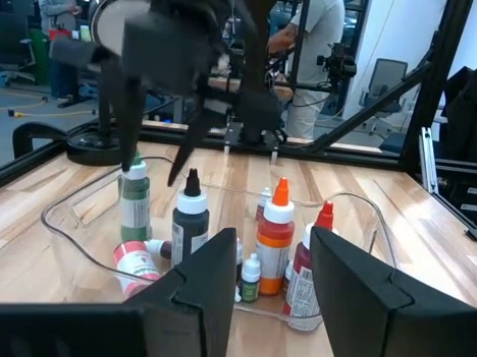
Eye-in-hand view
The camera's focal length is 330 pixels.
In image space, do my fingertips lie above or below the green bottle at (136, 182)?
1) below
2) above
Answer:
1) below
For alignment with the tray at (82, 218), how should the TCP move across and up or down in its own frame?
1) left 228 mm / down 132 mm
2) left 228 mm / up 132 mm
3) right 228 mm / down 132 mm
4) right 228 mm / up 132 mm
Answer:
1) left 228 mm / down 132 mm
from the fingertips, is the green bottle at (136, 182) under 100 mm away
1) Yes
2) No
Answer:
2) No
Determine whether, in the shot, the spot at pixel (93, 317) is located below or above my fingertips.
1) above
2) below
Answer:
2) below
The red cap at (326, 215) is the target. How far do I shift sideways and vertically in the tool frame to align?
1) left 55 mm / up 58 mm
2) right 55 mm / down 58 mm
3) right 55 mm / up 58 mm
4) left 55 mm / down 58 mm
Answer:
2) right 55 mm / down 58 mm
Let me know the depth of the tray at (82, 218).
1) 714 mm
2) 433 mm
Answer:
2) 433 mm
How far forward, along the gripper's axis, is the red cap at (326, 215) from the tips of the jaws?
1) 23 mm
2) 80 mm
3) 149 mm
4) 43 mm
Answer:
3) 149 mm
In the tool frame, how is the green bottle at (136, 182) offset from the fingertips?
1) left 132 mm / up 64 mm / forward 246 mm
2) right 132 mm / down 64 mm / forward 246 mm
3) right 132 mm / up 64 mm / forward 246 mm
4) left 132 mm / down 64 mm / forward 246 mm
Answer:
4) left 132 mm / down 64 mm / forward 246 mm
